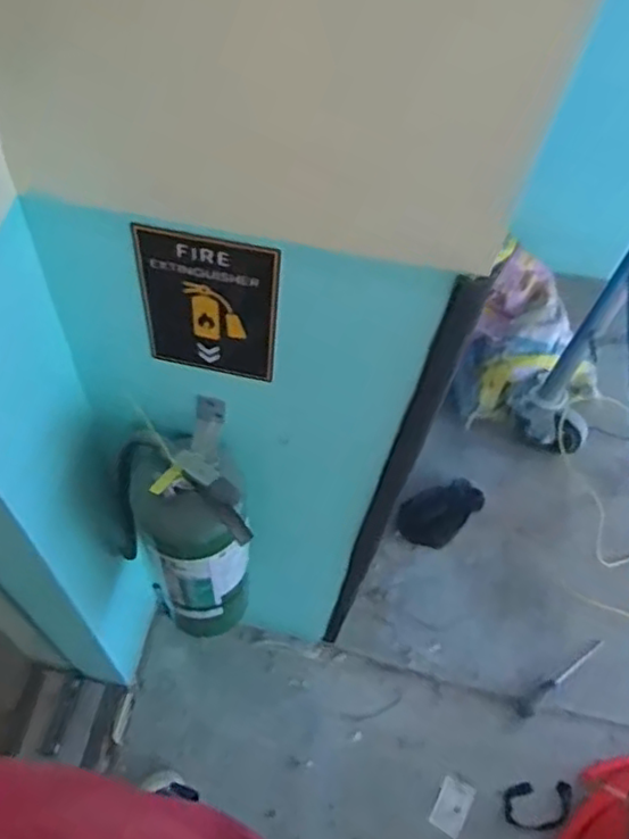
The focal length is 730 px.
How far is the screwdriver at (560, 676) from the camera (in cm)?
144.3
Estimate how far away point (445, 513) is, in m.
1.559
